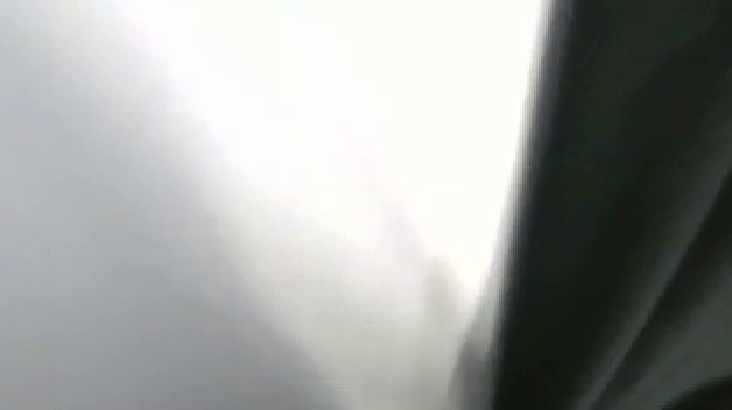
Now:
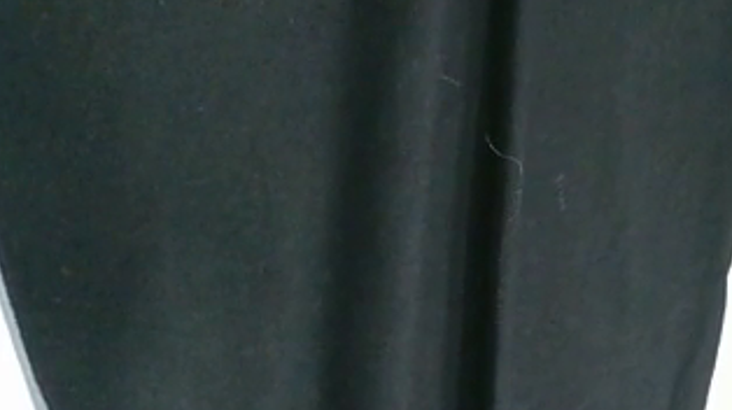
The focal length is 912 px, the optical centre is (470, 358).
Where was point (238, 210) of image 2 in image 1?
out of view
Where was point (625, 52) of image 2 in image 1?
out of view
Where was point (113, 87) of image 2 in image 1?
out of view
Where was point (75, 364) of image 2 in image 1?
out of view
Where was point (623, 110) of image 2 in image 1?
out of view
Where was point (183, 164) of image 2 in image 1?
out of view
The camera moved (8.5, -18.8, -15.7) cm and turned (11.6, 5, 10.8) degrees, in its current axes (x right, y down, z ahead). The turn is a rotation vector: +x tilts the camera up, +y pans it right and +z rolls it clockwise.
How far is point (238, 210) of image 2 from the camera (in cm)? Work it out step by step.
Same point in image 1: out of view, so can't triangulate
Estimated depth ~ 18.0 cm
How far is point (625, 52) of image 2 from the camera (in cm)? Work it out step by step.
Same point in image 1: out of view, so can't triangulate
Estimated depth ~ 24.7 cm
